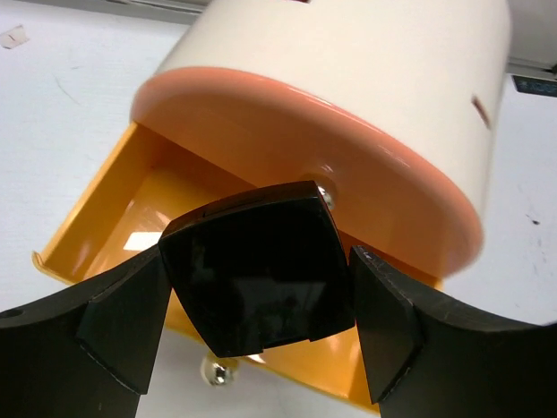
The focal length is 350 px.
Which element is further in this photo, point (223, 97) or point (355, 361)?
point (355, 361)

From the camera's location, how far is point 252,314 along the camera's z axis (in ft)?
0.459

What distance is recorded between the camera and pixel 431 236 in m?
0.184

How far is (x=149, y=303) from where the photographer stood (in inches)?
4.67

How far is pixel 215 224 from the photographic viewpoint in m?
0.125

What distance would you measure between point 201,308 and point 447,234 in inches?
4.92

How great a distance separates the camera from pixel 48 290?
12.21 inches

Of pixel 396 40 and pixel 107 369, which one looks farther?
pixel 396 40

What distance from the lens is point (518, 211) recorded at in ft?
1.642

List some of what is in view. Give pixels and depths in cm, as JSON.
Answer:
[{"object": "cream cylinder box", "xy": [353, 75], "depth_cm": 15.1}]

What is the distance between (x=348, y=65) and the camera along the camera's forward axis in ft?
0.500

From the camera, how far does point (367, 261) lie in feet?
0.395

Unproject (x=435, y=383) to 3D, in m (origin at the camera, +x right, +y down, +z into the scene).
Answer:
(0.031, 0.034, 0.069)

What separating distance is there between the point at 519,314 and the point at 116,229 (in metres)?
0.482

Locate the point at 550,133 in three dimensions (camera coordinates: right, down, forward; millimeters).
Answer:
(443, -123, 574)

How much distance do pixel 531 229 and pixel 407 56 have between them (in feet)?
1.501

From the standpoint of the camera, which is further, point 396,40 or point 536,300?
point 536,300

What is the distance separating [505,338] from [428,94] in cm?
13.7
